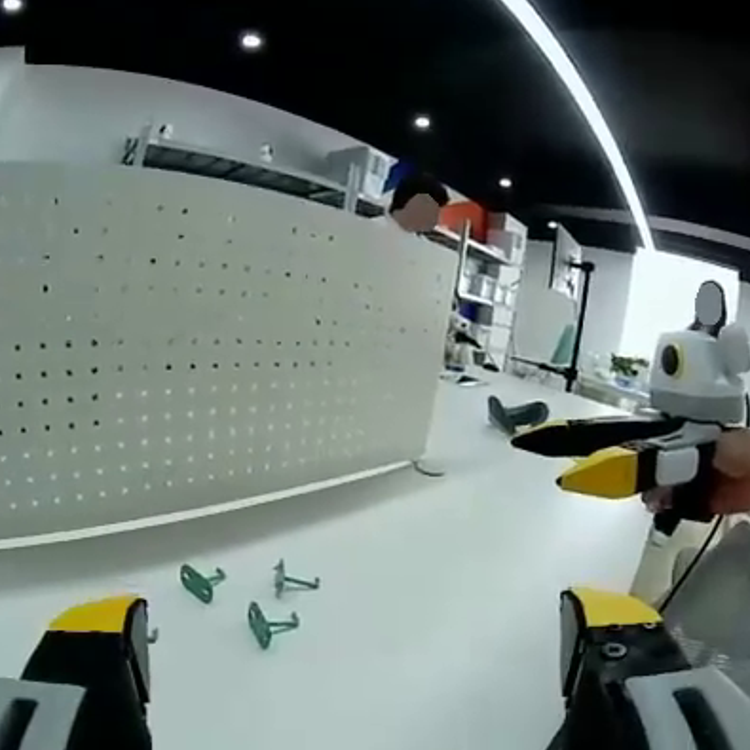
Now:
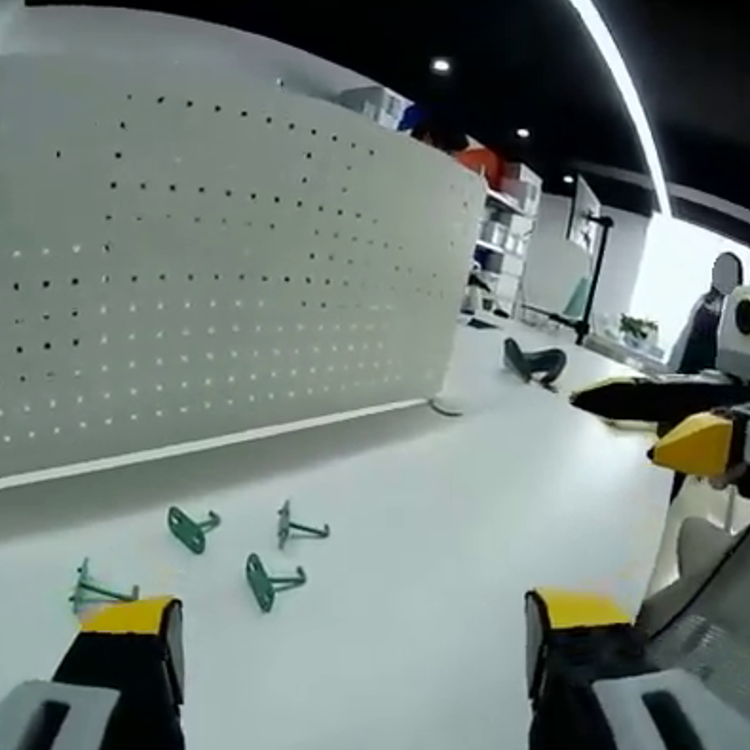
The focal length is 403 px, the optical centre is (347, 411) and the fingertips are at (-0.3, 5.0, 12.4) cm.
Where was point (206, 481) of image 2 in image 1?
[212, 542]
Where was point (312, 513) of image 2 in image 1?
[304, 569]
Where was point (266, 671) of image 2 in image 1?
[265, 699]
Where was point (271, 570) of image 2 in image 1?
[269, 616]
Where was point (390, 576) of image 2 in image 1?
[374, 621]
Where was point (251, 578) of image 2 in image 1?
[252, 623]
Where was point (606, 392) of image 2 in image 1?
[541, 434]
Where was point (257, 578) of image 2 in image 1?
[257, 623]
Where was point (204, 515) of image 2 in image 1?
[211, 571]
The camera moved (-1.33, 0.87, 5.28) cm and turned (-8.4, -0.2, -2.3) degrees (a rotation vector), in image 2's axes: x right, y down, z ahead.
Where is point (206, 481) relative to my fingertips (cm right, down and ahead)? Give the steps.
Match in image 1: (212, 542)
Lens distortion: small
Without the rotation = (212, 542) rotated by (8.4, 0.2, 2.3) degrees = (214, 474)
Shift in x = 214 - 206 = 8 px, too small to triangulate
Depth: about 35.9 cm
Right of the camera: about -13.4 cm
Down from the camera: about 6.6 cm
From the fingertips = (right, down, depth) - fingertips = (-13.4, 6.6, 35.9) - (-0.3, 5.0, 12.4) = (-13.1, 1.6, 23.5) cm
Between the fingers? no
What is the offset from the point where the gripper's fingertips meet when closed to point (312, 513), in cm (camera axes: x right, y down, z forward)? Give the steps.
Match in image 1: (304, 569)
Lens distortion: too large to triangulate
Depth: about 34.7 cm
Right of the camera: about -3.1 cm
Down from the camera: about 9.0 cm
From the fingertips = (right, down, depth) - fingertips = (-3.1, 9.0, 34.7) - (-0.3, 5.0, 12.4) = (-2.8, 4.0, 22.3) cm
Between the fingers? no
